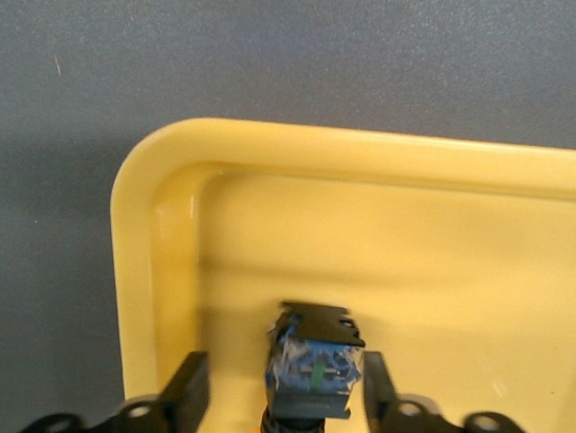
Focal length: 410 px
The depth of the yellow tray near (x=279, y=147) is 14.2 cm.
Along the camera's viewing axis, point (x=440, y=134) is 17.0 cm out.
Between point (x=379, y=412) and point (x=1, y=413), the one more in the foreground is point (x=379, y=412).
Between point (x=1, y=413) and point (x=468, y=235), the distance is 25.6 cm.
Going straight from the yellow tray near (x=279, y=147) to point (x=379, y=412) covers 9.0 cm.
The scene depth at point (x=452, y=133) is 16.9 cm.
